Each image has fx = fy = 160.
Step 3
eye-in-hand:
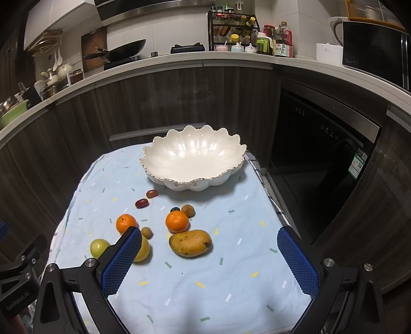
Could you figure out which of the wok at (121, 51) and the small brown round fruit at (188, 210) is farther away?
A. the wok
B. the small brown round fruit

A

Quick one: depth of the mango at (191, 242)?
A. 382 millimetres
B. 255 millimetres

B

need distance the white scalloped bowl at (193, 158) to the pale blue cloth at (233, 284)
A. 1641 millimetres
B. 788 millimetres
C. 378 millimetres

C

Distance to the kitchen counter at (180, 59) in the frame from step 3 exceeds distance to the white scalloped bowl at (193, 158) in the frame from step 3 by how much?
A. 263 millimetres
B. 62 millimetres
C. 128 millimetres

C

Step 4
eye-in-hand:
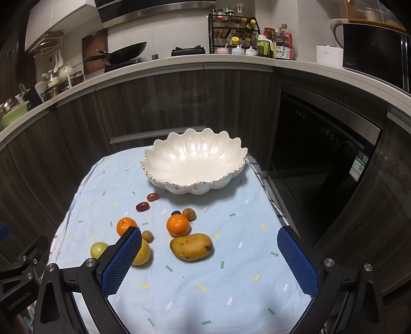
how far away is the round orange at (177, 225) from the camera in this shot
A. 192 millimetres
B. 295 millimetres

B

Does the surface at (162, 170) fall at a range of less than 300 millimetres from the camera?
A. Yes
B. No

B

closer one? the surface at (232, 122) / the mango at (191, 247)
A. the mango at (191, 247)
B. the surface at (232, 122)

A

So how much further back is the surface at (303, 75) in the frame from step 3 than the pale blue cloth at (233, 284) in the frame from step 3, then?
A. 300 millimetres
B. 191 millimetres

A

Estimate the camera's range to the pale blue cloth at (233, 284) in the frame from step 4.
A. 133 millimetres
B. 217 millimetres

B

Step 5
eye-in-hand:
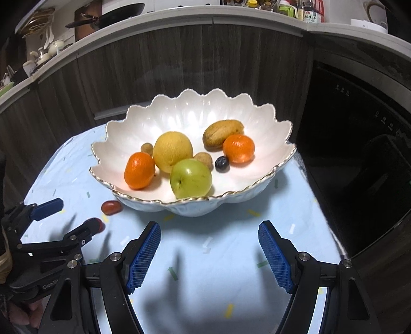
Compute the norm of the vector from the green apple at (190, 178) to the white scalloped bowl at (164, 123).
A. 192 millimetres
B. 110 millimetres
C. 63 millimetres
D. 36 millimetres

A

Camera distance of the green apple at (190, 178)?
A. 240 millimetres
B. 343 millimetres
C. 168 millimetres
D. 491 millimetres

C

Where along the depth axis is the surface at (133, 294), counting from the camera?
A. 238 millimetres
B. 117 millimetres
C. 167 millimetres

B

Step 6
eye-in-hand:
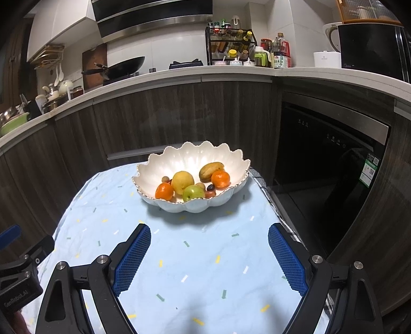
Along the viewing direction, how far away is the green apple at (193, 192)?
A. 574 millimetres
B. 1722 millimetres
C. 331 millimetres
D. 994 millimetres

C

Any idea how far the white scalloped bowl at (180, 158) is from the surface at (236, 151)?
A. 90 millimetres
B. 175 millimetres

B

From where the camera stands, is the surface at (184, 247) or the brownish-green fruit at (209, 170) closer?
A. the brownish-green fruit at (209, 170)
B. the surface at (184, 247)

B

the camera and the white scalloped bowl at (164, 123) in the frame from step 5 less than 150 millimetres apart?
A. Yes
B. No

B

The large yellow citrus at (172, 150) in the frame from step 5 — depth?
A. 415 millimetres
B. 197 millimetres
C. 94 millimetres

B

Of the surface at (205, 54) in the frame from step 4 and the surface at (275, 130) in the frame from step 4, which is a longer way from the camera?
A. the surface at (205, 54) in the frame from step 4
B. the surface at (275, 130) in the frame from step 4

B

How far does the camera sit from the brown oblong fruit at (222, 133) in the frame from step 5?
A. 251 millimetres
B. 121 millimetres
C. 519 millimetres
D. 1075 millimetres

A

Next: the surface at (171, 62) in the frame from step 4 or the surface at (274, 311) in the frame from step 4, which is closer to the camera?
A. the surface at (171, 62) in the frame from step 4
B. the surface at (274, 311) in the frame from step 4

B

